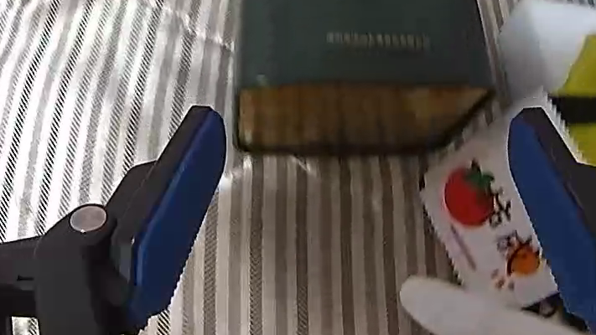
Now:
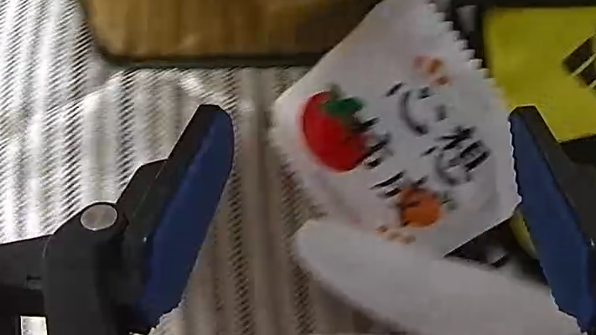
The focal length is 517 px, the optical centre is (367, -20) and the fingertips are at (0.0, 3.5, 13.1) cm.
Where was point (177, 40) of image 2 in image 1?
[300, 134]
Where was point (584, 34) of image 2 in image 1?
out of view
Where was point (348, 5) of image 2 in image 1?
[446, 119]
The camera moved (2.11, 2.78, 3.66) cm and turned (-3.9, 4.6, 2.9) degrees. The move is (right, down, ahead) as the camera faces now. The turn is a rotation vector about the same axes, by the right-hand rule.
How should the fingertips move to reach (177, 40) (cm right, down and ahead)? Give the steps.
In image 1: (300, 134)
Lens distortion: too large to triangulate
Estimated depth ≈ 13.6 cm
Right of the camera ≈ -5.3 cm
Down from the camera ≈ 1.7 cm
Offset = (right, down, depth) - fingertips = (-5.3, 1.7, 13.6) - (0.0, 3.5, 13.1) = (-5.3, -1.8, 0.5) cm
Is that point where the fingertips would close? no
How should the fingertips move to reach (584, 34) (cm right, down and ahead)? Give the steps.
In image 1: out of view, so can't triangulate
Estimated depth ≈ 13.8 cm
Right of the camera ≈ 6.2 cm
Down from the camera ≈ 1.5 cm
Offset = (right, down, depth) - fingertips = (6.2, 1.5, 13.8) - (0.0, 3.5, 13.1) = (6.2, -2.0, 0.7) cm
Is that point where the fingertips would close? no
